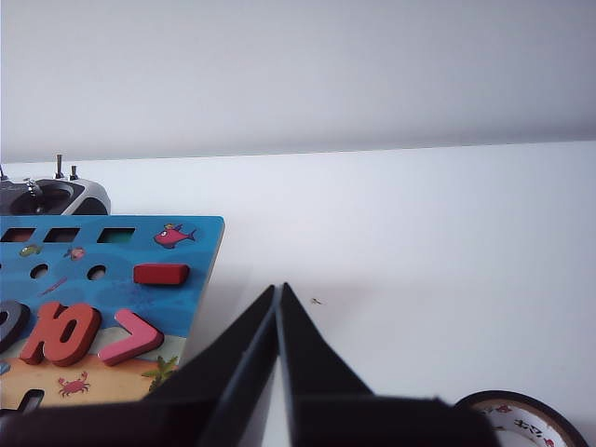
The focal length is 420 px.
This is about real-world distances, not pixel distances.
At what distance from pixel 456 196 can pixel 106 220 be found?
0.315 m

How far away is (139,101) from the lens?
0.574 m

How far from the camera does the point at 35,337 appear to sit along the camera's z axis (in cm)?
25.2

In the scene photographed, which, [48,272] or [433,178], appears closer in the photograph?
[48,272]

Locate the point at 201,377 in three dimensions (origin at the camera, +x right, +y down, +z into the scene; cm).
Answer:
(-2.1, 3.2, 8.8)

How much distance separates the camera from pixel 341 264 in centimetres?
35.0

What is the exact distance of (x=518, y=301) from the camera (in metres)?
0.291

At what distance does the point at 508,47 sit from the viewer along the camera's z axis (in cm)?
47.6

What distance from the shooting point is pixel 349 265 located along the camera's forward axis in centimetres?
34.6

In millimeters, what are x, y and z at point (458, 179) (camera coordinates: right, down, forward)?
(162, -46, 446)

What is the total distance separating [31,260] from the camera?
30.5cm

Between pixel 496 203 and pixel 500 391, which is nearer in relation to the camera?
pixel 500 391

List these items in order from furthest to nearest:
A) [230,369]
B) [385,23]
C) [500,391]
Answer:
[385,23] → [500,391] → [230,369]

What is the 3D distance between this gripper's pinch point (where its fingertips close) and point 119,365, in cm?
15.4

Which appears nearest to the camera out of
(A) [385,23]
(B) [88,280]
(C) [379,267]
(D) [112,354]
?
(D) [112,354]

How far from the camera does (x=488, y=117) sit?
52.4cm

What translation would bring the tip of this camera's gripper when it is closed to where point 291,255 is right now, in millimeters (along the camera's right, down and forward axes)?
(-3, 4, 232)

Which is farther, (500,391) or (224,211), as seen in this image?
(224,211)

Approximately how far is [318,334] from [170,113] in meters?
0.538

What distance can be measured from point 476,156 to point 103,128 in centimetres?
49.9

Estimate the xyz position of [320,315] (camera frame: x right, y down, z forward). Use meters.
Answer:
(0.012, 0.066, 0.302)

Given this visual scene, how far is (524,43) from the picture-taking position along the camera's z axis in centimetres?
47.1

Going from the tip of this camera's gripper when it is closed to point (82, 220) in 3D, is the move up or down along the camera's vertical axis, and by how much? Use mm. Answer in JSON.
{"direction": "up", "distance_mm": 26}

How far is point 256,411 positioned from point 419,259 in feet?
0.849

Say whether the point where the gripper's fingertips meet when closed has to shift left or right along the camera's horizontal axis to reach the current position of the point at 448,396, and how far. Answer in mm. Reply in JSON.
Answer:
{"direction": "right", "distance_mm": 88}

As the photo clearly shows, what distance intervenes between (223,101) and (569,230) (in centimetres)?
41.8

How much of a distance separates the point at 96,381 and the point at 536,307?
10.90 inches
